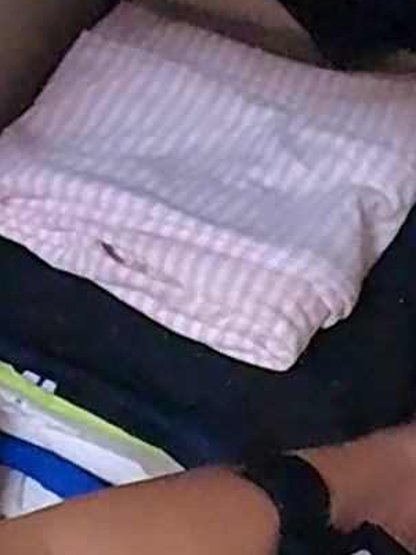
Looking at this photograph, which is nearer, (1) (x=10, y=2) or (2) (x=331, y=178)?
(2) (x=331, y=178)

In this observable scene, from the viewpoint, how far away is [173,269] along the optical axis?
0.41 metres

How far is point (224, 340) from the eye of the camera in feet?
1.34

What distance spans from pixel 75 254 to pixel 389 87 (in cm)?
20.2

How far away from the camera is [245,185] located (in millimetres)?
438

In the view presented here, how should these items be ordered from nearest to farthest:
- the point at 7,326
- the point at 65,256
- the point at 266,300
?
1. the point at 266,300
2. the point at 65,256
3. the point at 7,326

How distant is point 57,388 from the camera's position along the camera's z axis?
48.4 cm

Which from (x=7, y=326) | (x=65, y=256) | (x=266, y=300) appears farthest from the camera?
(x=7, y=326)

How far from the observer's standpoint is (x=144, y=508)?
0.35 m

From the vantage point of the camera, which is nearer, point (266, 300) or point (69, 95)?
point (266, 300)

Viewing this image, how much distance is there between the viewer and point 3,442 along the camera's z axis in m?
0.58

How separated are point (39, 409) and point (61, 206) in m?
0.15

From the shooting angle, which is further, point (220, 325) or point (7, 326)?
point (7, 326)

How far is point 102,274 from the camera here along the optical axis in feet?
1.38

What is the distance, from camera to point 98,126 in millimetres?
479

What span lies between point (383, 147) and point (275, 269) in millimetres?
102

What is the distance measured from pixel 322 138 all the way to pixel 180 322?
0.13 metres

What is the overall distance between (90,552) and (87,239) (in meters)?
0.16

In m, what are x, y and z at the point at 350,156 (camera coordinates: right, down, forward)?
(0.076, -0.063, 0.446)

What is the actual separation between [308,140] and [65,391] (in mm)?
198

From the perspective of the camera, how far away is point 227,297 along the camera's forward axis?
0.40 meters

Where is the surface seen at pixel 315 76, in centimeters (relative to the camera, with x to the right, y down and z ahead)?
(6.2, -11.5, 49.0)

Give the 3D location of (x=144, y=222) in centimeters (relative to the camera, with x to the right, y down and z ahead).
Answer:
(-3.1, -2.6, 41.7)
